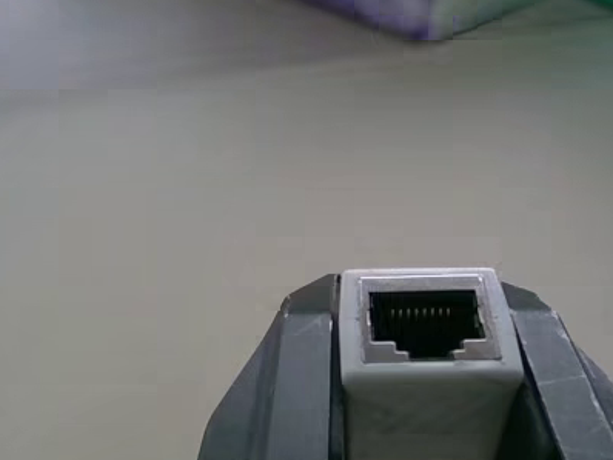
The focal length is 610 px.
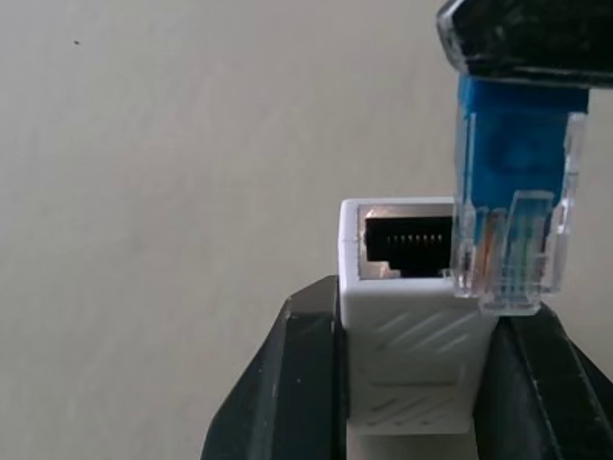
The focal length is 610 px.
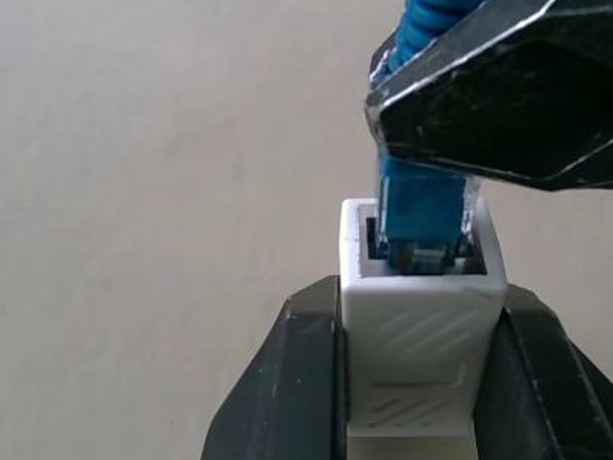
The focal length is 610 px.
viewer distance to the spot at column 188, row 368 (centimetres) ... 10.4
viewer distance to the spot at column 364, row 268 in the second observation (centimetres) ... 8.2
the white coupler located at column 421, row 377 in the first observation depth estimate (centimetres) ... 6.7
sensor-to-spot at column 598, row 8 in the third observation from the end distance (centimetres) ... 28.8
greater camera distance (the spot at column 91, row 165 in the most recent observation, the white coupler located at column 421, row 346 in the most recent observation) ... spot at column 91, row 165 in the most recent observation
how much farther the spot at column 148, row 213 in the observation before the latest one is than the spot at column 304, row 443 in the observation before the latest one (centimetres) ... 5.8
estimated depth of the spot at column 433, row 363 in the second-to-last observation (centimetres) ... 8.1
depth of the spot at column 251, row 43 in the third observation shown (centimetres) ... 14.5
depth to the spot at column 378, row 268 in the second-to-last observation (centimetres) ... 8.2
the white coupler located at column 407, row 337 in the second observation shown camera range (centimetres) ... 7.9
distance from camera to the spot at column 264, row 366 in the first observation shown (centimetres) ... 7.0
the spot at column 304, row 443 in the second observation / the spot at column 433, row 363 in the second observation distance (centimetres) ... 2.7
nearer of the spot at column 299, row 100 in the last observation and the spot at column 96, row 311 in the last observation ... spot at column 96, row 311 in the last observation
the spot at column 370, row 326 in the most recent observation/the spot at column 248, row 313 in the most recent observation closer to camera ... spot at column 370, row 326 in the most recent observation
